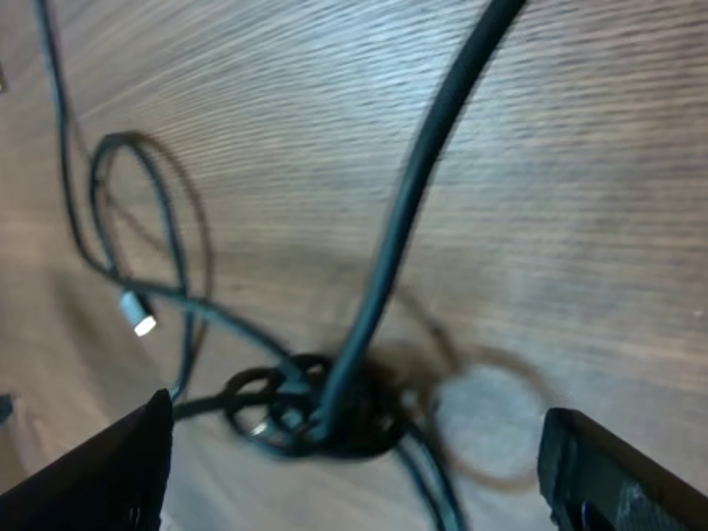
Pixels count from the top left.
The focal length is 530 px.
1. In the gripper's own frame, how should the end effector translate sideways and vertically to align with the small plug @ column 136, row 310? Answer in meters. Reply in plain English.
Aligning the claw with the small plug @ column 136, row 310 in the gripper's frame takes 0.14 metres left and 0.10 metres down.
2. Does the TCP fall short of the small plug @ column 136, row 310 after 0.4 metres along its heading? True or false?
False.
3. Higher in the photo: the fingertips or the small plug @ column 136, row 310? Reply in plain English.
The small plug @ column 136, row 310 is higher in the photo.
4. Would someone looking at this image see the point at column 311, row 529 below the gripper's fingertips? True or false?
True.
